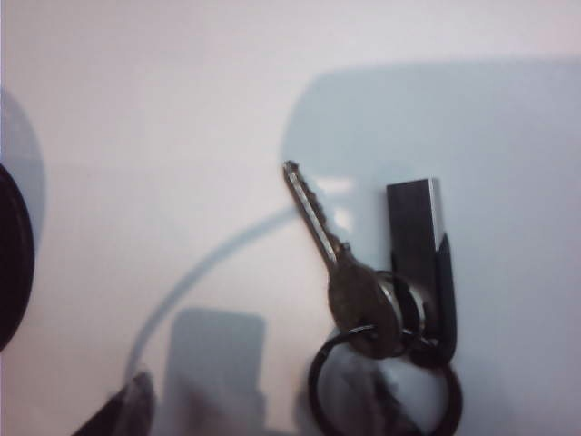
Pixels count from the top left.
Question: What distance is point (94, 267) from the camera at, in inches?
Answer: about 5.3 in

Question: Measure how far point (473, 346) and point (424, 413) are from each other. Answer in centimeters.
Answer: about 2.1 cm

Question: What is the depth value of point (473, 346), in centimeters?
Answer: about 9.9 cm

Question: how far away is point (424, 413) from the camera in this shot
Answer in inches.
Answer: about 4.0 in

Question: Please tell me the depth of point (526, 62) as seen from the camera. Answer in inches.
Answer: about 3.8 in

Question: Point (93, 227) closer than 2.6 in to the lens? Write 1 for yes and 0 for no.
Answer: 0

